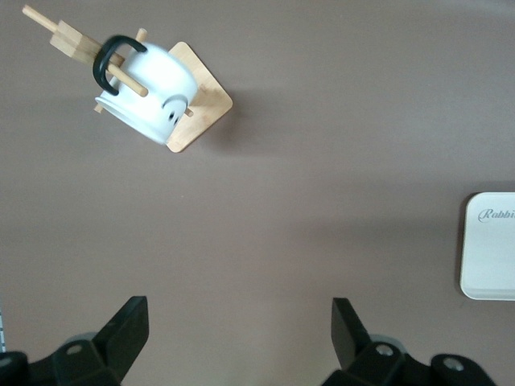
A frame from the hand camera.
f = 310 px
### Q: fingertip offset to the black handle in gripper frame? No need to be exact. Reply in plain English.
The move is 14 cm to the left, 20 cm up and 17 cm forward.

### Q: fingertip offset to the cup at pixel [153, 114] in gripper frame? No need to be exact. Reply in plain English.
The move is 11 cm to the left, 14 cm up and 20 cm forward.

